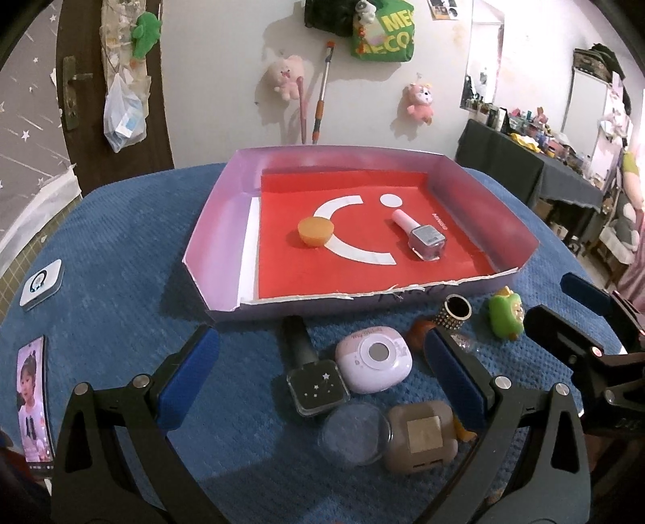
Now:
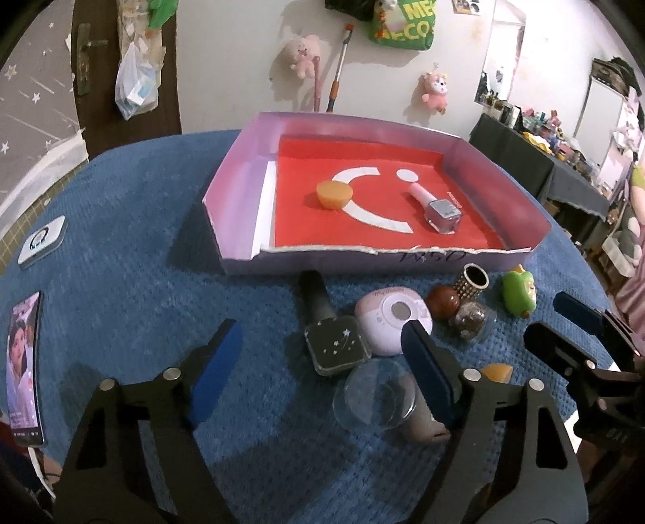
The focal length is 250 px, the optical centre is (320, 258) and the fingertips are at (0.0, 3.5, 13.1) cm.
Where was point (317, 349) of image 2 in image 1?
[299, 393]
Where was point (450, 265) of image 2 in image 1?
[432, 296]
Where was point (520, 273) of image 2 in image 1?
[507, 295]
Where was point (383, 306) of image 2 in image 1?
[361, 349]
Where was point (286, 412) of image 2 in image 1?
[275, 448]
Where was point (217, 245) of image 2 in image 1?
[202, 298]
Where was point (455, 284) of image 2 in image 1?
[437, 316]
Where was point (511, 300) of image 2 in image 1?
[498, 324]
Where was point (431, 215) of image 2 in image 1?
[414, 243]
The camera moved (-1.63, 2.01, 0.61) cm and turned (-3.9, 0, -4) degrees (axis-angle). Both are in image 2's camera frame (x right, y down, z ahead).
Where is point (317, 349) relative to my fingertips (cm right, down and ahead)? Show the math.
Same point in image 1: (299, 393)
Lens distortion: too large to triangulate
Depth by eye: about 13.2 cm
Right of the camera: about -0.1 cm
Down from the camera: about 5.1 cm
Offset = (right, down, depth) - fingertips = (-0.1, 5.1, 13.2) - (0.0, 3.5, 13.1) = (-0.1, 1.6, 0.1) cm
Is that point where the fingertips would close? maybe
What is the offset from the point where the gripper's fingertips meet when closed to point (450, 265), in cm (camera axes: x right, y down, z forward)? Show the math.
Same point in image 1: (432, 296)
Lens distortion: too large to triangulate
Depth by eye: about 18.5 cm
Right of the camera: about 10.6 cm
Down from the camera: about 0.6 cm
Offset = (right, down, depth) - fingertips = (10.6, 0.6, 18.5) - (0.0, 3.5, 13.1) = (10.6, -2.9, 5.4) cm
Is that point where the fingertips would close? no
